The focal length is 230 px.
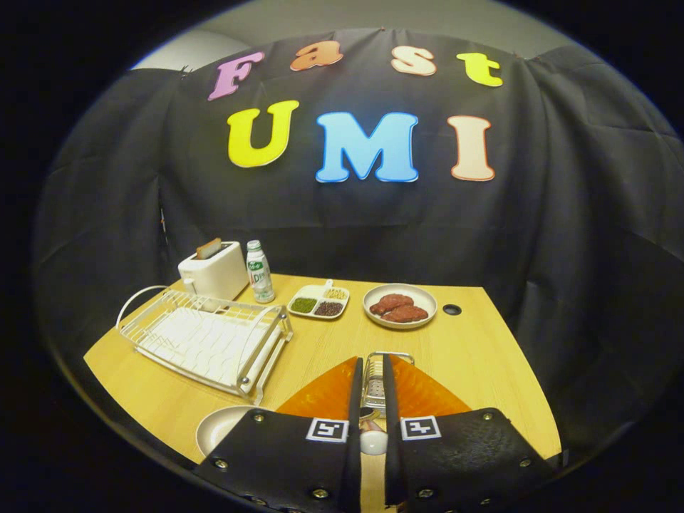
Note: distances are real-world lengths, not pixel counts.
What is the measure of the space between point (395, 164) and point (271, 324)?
0.665 meters

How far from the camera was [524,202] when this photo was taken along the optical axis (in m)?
0.641

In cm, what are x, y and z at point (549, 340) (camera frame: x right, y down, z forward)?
(74.6, 35.5, 54.3)

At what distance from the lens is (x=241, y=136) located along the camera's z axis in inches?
29.02

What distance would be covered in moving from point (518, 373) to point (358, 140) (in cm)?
87.9

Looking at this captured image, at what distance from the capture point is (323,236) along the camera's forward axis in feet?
2.771

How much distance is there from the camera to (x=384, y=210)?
78.3 cm

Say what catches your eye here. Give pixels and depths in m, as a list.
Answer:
- bench [484, 356]: 0.381 m

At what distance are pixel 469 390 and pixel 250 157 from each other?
1021 millimetres

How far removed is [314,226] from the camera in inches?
32.87

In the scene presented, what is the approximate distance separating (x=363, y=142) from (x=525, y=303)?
915mm

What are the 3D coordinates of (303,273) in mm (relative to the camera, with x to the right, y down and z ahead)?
(-153, 74, 904)

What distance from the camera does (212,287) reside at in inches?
22.20

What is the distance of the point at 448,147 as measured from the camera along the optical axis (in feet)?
2.189

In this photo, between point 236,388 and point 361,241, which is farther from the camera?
point 361,241

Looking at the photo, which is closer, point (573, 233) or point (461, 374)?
point (461, 374)

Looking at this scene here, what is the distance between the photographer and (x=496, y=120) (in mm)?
578

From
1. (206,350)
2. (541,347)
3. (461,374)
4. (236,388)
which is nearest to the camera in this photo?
(236,388)
